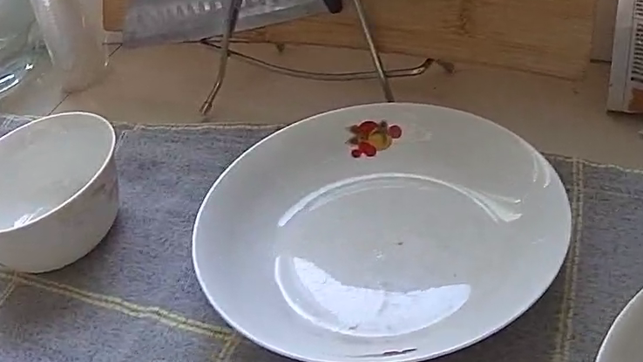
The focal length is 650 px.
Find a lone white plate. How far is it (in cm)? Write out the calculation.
Pixel: (382, 235)
Edge pixels: (195, 273), (567, 196)
Apparent size = sqrt((567 - 195)**2 + (273 - 196)**2) = 380 px
True size ~ 17.9 cm
Depth = focal length * true size / apparent size = 650 * 17.9 / 380 = 30.6 cm
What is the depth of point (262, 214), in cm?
34.4
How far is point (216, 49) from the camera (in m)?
0.53
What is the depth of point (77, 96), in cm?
50.6
